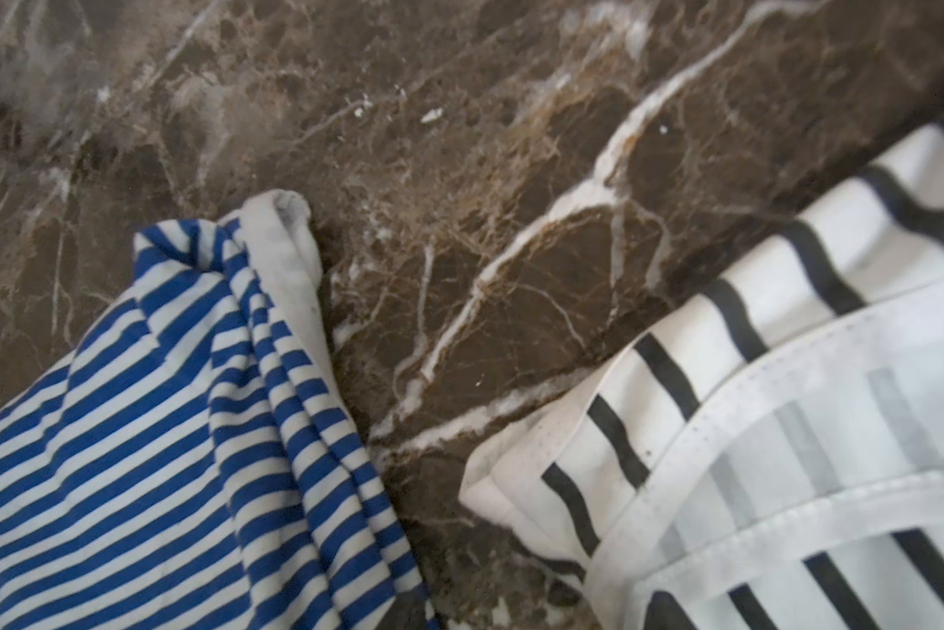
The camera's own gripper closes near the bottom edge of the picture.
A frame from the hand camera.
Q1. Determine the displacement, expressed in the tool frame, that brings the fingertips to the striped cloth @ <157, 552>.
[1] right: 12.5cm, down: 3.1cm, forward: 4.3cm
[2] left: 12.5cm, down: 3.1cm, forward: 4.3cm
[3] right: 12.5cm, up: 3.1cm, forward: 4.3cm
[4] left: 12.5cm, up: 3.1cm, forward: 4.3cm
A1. 2

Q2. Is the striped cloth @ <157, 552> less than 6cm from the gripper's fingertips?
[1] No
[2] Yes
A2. 1

